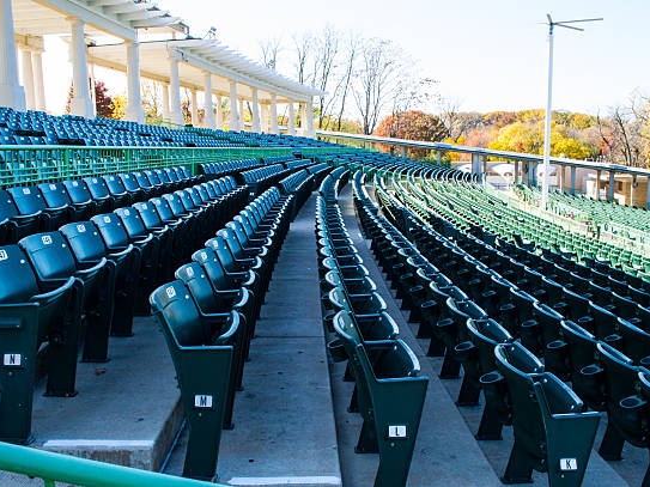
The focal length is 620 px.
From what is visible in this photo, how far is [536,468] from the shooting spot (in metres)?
3.32

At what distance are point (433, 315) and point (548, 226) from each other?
502 inches

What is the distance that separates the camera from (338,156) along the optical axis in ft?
125

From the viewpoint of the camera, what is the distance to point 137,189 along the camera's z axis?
8.45 metres

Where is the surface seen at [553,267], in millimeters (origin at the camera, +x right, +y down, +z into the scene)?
(3173, 332, 8539)

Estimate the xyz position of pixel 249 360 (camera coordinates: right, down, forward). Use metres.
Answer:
(-0.61, 0.95, 4.97)

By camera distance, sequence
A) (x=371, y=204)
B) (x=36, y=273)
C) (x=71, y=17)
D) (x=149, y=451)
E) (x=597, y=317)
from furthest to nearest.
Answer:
1. (x=71, y=17)
2. (x=371, y=204)
3. (x=597, y=317)
4. (x=36, y=273)
5. (x=149, y=451)

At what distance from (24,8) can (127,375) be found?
93.7 ft

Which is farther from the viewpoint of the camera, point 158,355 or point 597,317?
point 597,317

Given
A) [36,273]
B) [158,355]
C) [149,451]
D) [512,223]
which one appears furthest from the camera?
[512,223]

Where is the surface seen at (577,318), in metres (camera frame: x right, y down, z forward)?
(2.54, 0.76, 6.18)

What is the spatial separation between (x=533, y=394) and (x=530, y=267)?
6.16 meters

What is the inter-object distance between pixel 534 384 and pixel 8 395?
2605mm

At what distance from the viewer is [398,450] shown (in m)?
3.09

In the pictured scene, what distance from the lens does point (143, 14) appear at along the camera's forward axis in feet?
98.4

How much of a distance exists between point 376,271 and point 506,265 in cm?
202

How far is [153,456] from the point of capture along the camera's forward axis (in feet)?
9.99

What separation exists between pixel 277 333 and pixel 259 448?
7.31 ft

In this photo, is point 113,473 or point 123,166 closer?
point 113,473

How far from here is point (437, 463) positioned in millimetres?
3690

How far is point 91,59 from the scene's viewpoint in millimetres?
40074

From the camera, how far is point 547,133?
2644cm

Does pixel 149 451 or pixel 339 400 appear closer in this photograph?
pixel 149 451
